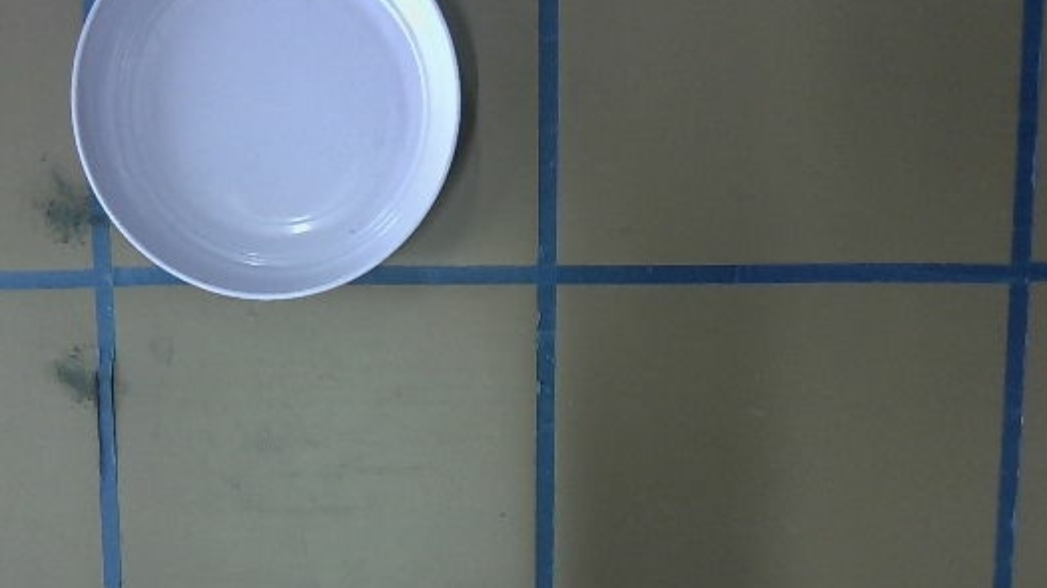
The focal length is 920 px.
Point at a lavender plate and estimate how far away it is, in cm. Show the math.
Position in the image: (268, 94)
Edge pixels: (70, 99), (459, 99)
Apparent span = 459 - 70 = 389 px
Actual span ≈ 20.0 cm
Distance from the camera = focal length * actual span / apparent span = 920 * 20.0 / 389 = 47.3 cm
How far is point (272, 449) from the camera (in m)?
0.506
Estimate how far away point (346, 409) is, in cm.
50.1
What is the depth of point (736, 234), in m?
0.479
